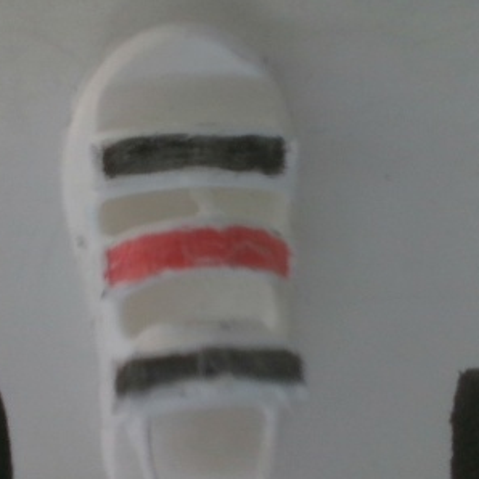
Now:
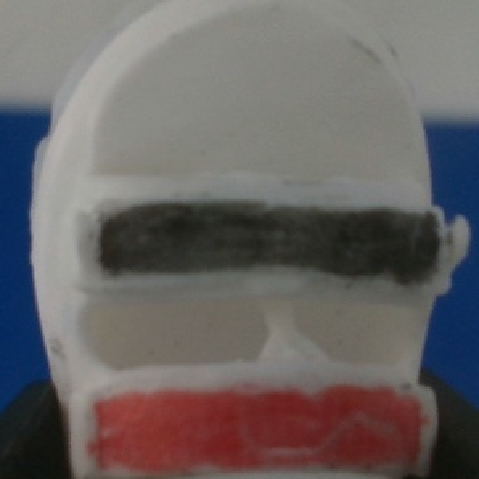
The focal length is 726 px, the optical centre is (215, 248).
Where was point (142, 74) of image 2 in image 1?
moved
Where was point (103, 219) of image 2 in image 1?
moved
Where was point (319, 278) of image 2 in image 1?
moved
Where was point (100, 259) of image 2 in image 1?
moved
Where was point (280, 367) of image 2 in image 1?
moved
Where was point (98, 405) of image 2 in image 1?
moved
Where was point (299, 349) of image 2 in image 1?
moved
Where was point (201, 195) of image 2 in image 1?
moved
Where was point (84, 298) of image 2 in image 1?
moved
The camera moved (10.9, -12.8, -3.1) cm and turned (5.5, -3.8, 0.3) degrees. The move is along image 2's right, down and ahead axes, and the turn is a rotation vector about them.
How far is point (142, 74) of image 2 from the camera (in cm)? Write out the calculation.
Same point in image 1: it moved, so can't triangulate
Depth by eye ≈ 9.4 cm
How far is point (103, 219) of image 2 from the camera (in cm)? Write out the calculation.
Same point in image 1: it moved, so can't triangulate
Depth by eye ≈ 8.8 cm
